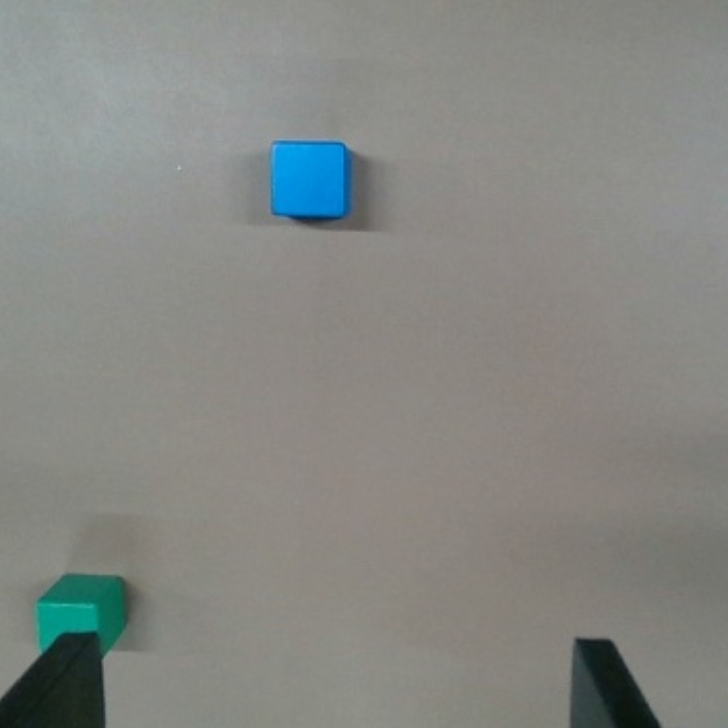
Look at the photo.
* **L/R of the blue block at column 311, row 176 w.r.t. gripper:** Left
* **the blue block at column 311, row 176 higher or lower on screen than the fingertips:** Higher
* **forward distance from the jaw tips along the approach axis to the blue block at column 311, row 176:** 15.3 in
